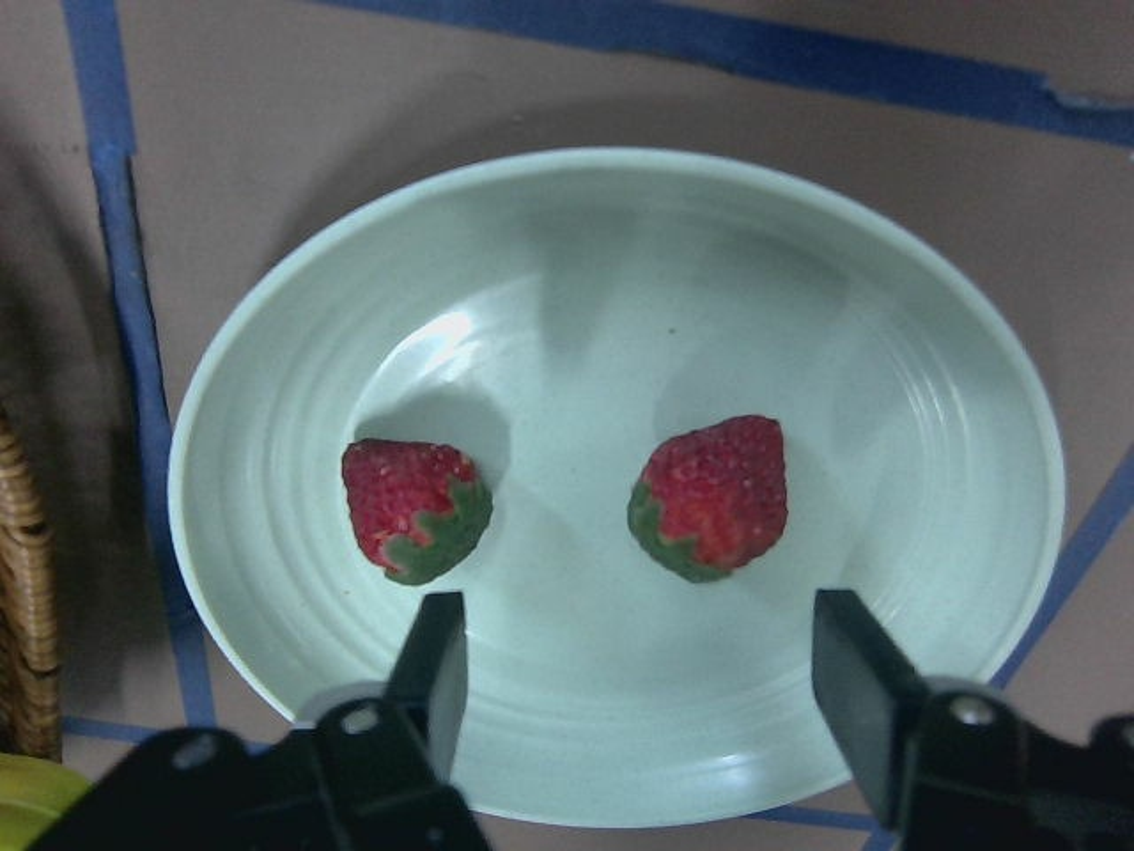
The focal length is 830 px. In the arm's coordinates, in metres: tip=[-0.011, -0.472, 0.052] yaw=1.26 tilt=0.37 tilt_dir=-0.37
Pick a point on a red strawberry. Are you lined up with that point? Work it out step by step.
Red strawberry: at (706, 513)
Where the gripper would land: (638, 520)
Gap right in the picture ≈ 0.014 m
Gap up in the picture ≈ 0.008 m
Picture right, in the arm's axes = (cos(yaw), sin(yaw)) = (cos(1.26), sin(1.26)) = (0.306, 0.952)
Picture up, in the arm's axes = (-sin(yaw), cos(yaw)) = (-0.952, 0.306)
Move = gap right * picture right + gap up * picture up = 0.014 * (0.306, 0.952) + 0.008 * (-0.952, 0.306) = (-0.003, 0.016) m
New position = tip + move = (-0.011, -0.472) + (-0.003, 0.016) = (-0.014, -0.456) m
Distance to move = sqrt((-0.003)^2 + 0.016^2) = 0.016 m
Lined up (within 0.02 m)? 0.016 < 0.02, so yes
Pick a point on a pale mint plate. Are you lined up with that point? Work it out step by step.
Pale mint plate: at (557, 311)
Where the gripper would land: (638, 520)
Gap right in the picture ≈ -0.017 m
Gap up in the picture ≈ 0.047 m
Picture right, in the arm's axes = (cos(yaw), sin(yaw)) = (cos(1.26), sin(1.26)) = (0.306, 0.952)
Picture up, in the arm's axes = (-sin(yaw), cos(yaw)) = (-0.952, 0.306)
Move = gap right * picture right + gap up * picture up = -0.017 * (0.306, 0.952) + 0.047 * (-0.952, 0.306) = (-0.050, -0.002) m
New position = tip + move = (-0.011, -0.472) + (-0.050, -0.002) = (-0.061, -0.474) m
Distance to move = sqrt((-0.050)^2 + (-0.002)^2) = 0.050 m
Lined up (within 0.02 m)? 0.050 >= 0.02, so no
